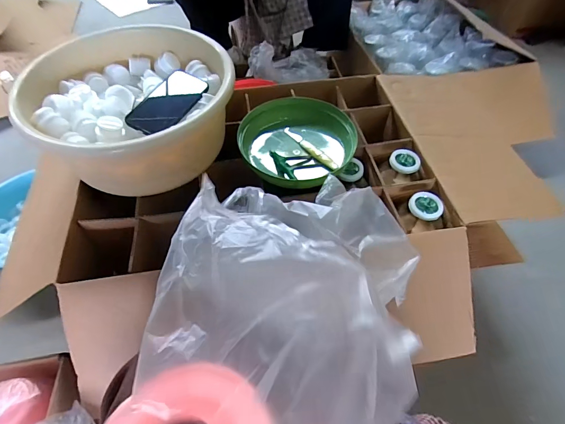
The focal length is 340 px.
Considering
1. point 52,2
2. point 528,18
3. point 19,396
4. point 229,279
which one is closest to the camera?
point 229,279

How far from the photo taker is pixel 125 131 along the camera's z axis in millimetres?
570

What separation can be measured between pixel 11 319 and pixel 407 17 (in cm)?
166.5

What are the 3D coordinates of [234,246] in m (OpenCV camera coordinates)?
(-0.032, 0.023, 0.231)

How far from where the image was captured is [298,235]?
0.234 metres

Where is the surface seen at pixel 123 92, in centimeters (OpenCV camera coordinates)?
(-27.5, -20.7, 59.7)

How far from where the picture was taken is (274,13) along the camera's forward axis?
1.356 m

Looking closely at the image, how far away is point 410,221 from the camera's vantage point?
62.0cm

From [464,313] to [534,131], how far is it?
0.725 meters

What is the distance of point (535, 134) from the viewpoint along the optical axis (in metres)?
1.012

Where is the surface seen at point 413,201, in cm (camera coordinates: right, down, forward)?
(23.4, -1.8, 61.3)

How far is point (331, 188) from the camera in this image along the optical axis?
49.9cm

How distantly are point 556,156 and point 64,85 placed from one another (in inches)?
49.59

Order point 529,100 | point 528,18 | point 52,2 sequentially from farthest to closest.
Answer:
point 52,2
point 528,18
point 529,100

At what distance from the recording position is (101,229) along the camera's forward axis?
0.619 meters

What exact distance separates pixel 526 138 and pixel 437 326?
2.328ft

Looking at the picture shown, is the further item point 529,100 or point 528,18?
point 528,18

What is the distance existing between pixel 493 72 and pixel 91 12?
85.87 inches

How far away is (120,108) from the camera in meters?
0.578

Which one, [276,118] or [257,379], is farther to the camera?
[276,118]

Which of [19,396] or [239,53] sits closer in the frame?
[19,396]

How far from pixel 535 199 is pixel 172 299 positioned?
755 mm

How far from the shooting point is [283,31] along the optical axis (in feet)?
4.534
